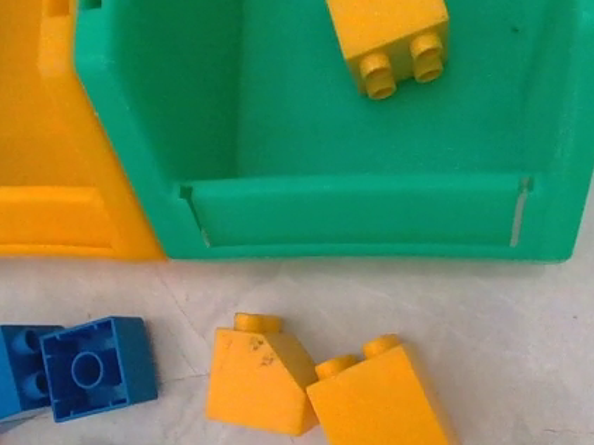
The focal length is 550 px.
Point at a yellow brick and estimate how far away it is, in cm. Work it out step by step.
Pixel: (383, 9)
Edge pixels: (337, 33), (443, 1)
Size in the image = √((443 - 337)² + (33 - 1)²) = 111 px
Real size ≈ 3.1 cm
Distance from the camera = focal length · real size / size in the image = 550 · 3.1 / 111 = 15.4 cm
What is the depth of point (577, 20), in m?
0.108
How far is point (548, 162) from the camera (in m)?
0.135
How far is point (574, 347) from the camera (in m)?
0.175
